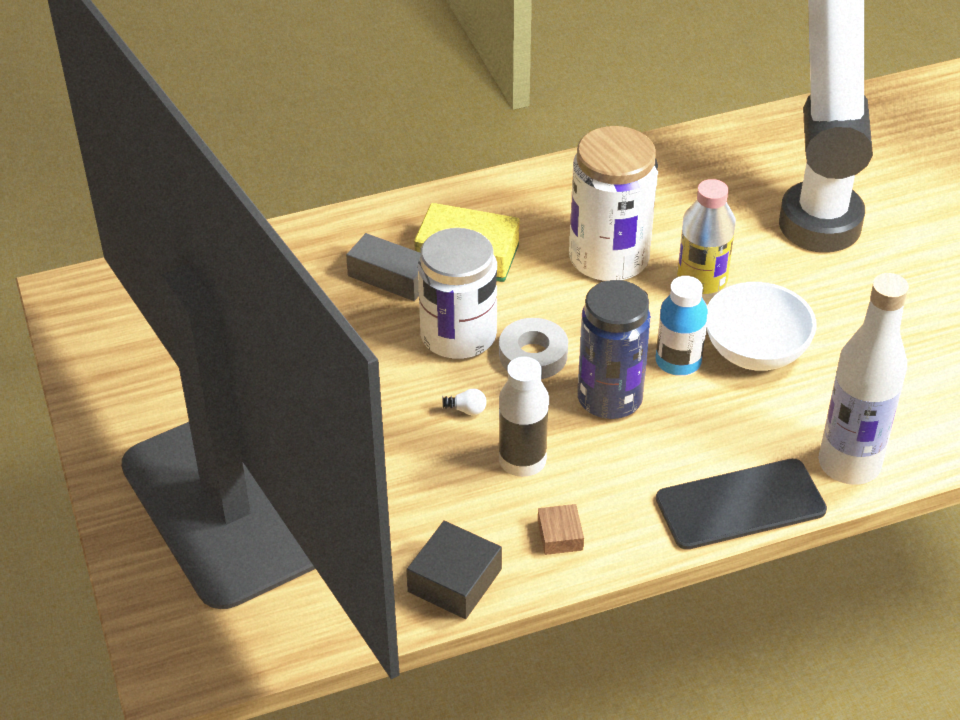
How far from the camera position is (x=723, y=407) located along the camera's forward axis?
5.510 ft

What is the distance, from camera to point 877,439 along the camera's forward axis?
5.140 ft

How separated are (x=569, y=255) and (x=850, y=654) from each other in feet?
2.673

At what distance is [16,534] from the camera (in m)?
2.462

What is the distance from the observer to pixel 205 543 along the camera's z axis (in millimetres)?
1551

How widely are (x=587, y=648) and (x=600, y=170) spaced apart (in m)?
0.848

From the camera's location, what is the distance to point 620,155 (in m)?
1.720

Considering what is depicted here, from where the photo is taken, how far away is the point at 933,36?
3314 millimetres

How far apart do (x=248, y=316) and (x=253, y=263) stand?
0.080 m

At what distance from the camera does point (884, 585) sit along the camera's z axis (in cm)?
239.2

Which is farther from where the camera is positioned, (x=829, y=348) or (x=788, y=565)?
(x=788, y=565)

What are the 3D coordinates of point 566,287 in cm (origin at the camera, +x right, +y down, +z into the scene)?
(9.2, -7.7, 180.1)

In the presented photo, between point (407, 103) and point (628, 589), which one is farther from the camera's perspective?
point (407, 103)

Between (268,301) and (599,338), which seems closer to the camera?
(268,301)

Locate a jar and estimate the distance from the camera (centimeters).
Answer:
(457, 293), 165.5 centimeters

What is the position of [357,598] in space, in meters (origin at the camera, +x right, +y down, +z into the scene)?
(-0.098, 0.191, 1.360)

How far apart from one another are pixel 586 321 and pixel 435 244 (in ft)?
0.591

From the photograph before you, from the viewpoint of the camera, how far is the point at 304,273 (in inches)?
45.90
